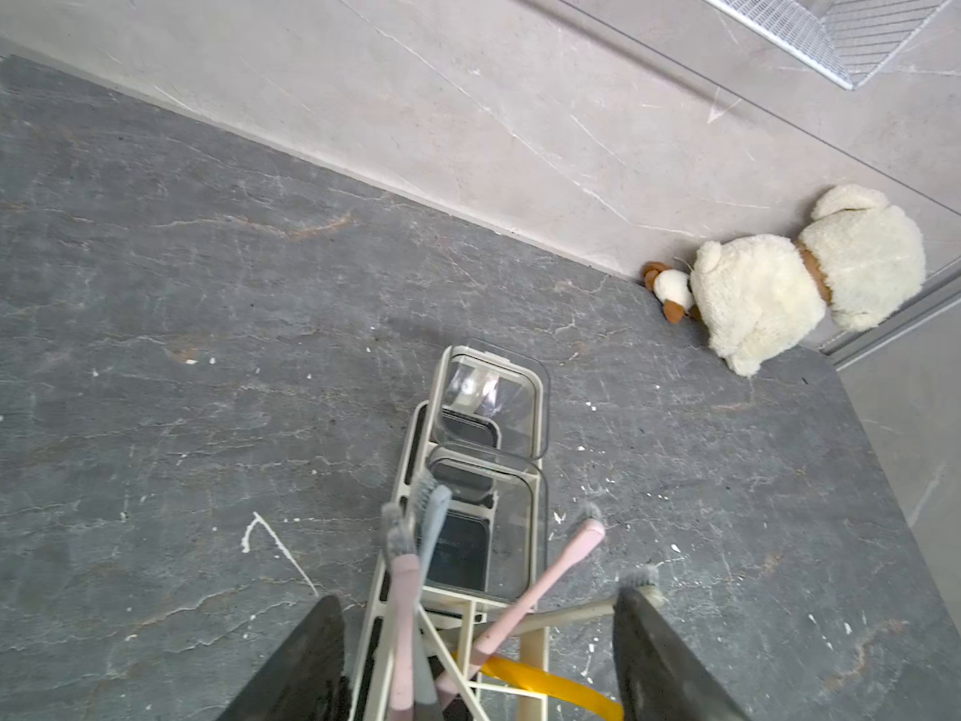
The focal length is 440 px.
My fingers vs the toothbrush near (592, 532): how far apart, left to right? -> 5.0 cm right, approximately.
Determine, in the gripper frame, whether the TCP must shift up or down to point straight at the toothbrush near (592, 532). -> The gripper should go down.
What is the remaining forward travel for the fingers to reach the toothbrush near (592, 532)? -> About 8.3 cm, forward only.
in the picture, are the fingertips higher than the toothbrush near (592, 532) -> No.
